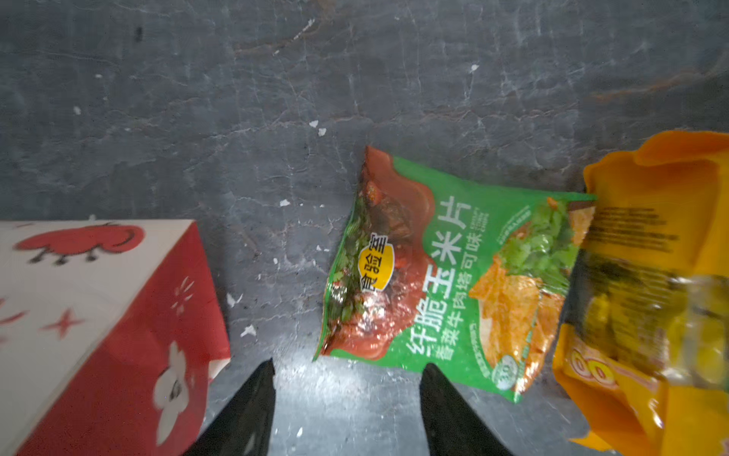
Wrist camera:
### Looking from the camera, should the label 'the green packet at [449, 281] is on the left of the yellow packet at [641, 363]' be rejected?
no

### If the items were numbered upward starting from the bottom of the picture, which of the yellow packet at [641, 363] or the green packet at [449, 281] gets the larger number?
the green packet

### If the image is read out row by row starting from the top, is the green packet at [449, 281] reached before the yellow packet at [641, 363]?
yes

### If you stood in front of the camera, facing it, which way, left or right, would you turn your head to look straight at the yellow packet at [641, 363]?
left

